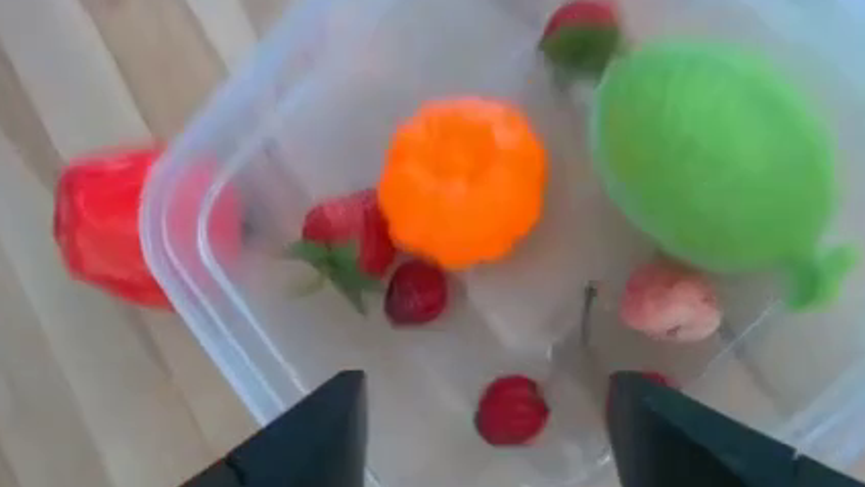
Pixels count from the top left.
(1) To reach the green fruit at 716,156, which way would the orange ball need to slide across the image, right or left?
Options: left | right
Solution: right
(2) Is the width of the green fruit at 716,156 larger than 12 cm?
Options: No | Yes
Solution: No
